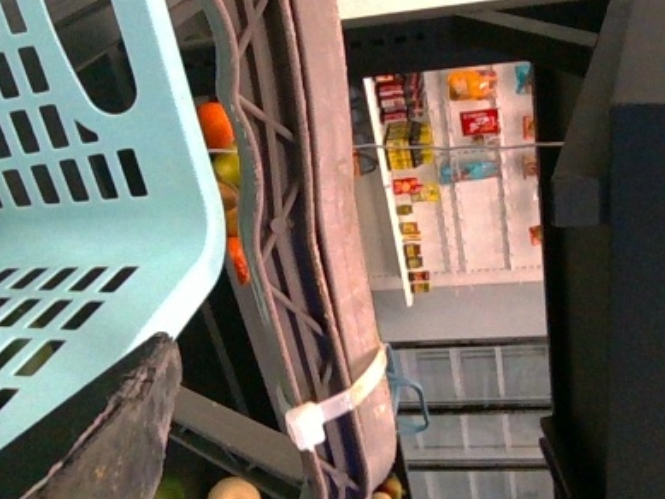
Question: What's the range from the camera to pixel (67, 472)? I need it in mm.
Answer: That's 75 mm.

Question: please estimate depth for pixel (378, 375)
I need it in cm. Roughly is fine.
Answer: I'd estimate 15 cm.

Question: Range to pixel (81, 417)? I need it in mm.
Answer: Roughly 82 mm from the viewpoint.

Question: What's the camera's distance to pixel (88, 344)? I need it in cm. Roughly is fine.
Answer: Approximately 27 cm.

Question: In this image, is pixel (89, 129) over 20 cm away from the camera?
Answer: yes

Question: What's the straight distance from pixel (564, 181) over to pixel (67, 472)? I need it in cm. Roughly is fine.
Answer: approx 33 cm

